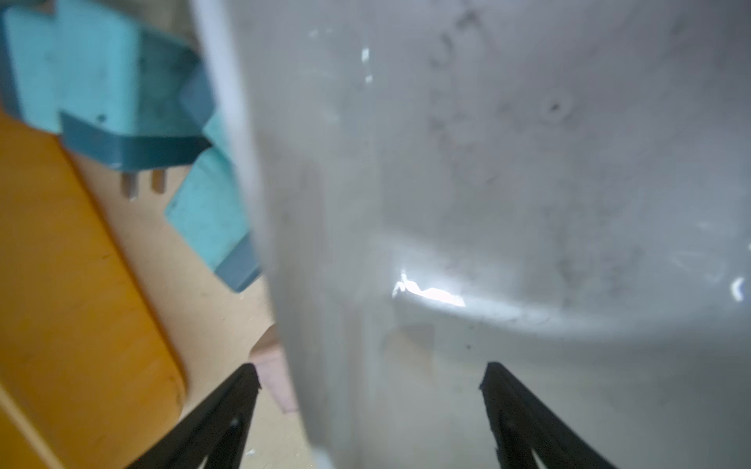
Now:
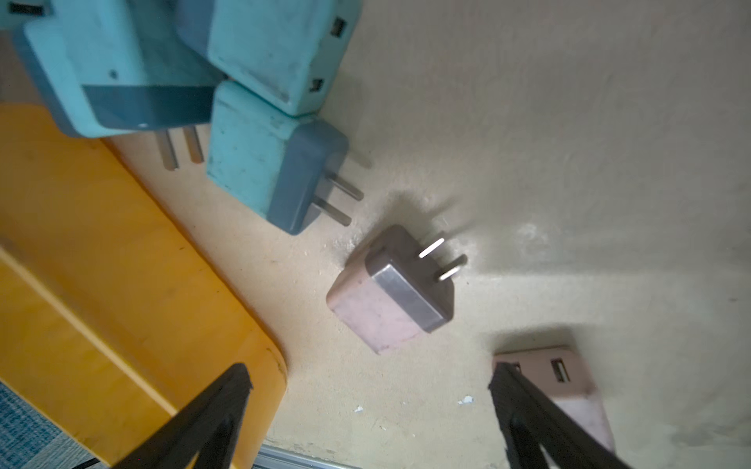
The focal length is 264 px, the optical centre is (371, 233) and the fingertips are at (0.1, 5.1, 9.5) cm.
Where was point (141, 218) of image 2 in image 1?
[72, 219]
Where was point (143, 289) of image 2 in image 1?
[46, 298]
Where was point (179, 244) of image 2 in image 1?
[105, 251]
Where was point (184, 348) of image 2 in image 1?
[74, 372]
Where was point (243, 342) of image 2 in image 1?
[145, 369]
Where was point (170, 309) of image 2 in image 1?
[71, 325]
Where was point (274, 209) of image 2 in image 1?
[224, 267]
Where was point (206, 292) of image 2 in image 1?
[119, 309]
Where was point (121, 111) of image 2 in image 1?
[97, 148]
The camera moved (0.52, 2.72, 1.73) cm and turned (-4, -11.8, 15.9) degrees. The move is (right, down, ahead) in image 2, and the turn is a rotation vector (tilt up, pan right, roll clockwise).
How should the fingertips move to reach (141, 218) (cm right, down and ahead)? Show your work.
Same point in image 1: (72, 219)
Lens distortion: small
Without the rotation = (72, 219) rotated by (4, 11.8, -15.9) degrees = (178, 266)
Disparity in y = 266 − 218 = 48 px
Pixels from centre = 266 − 233 = 33 px
Depth = (focal length × move down − pixels from centre × move ahead) / disparity = (264 × 2.72 − 33 × 1.73) / 48 = (718.08 − 57.09) / 48 = 660.99 / 48 = 13.8 cm
Right of the camera = (x − centre x) × depth / focal length = (141 − 371) × 13.8 / 264 = -12.0 cm
Down from the camera = (y − centre y) × depth / focal length = (218 − 233) × 13.8 / 264 = -0.8 cm
Offset = (right, down, depth) − fingertips = (-12.0, -0.8, 13.8) − (0.1, 5.1, 9.5) = (-12.1, -5.9, 4.3) cm
Would closing now pinch that exact spot? no
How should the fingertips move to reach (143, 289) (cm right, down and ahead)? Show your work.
Same point in image 1: (46, 298)
Lens distortion: small
Without the rotation = (46, 298) rotated by (4, 11.8, -15.9) degrees = (181, 332)
Disparity in y = 332 − 289 = 43 px
Pixels from centre = 332 − 233 = 99 px
Depth = (focal length × move down − pixels from centre × move ahead) / disparity = (264 × 2.72 − 99 × 1.73) / 43 = (718.08 − 171.27) / 43 = 546.81 / 43 = 12.7 cm
Right of the camera ≈ -11.0 cm
Down from the camera ≈ 2.5 cm
Offset = (right, down, depth) − fingertips = (-11.0, 2.5, 12.7) − (0.1, 5.1, 9.5) = (-11.1, -2.6, 3.2) cm
Would closing now pinch that exact spot? no
